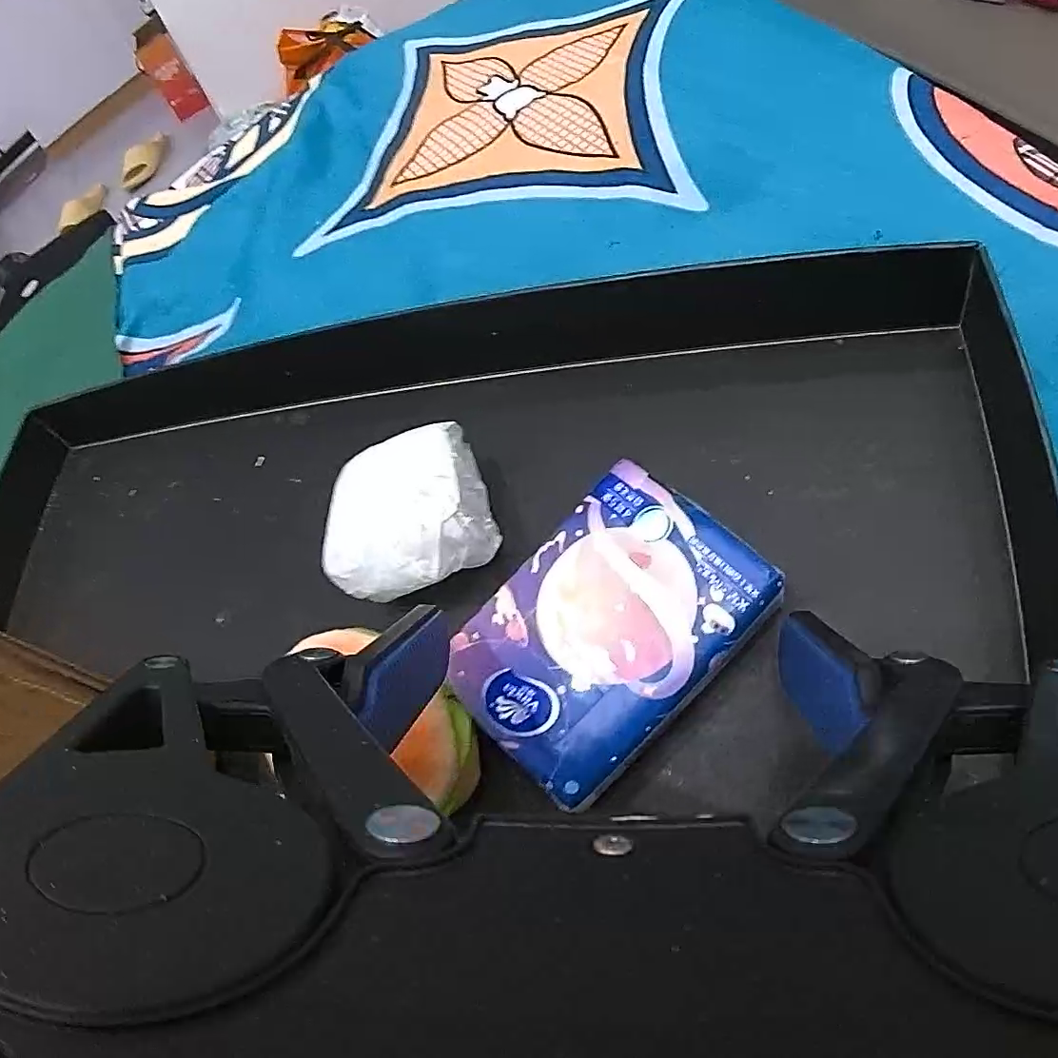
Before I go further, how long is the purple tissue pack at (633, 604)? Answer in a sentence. The longest side of the purple tissue pack at (633, 604) is approximately 71 millimeters.
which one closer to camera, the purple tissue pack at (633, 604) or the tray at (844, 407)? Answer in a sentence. Looking at the purple tissue pack at (633, 604) and the tray at (844, 407), what sits nearer the lens is the purple tissue pack.
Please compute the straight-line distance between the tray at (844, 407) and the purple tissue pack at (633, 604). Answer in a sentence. distance from the tray at (844, 407) to the purple tissue pack at (633, 604) is roughly 83 millimeters
